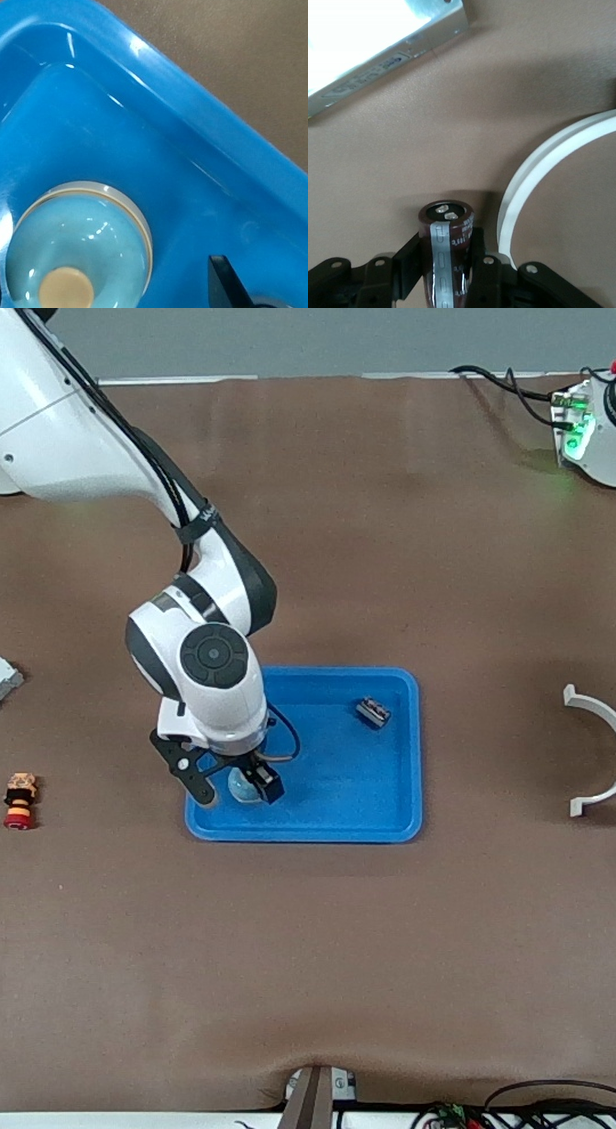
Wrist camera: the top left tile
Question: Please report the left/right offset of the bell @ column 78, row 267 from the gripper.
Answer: 0.8 cm left.

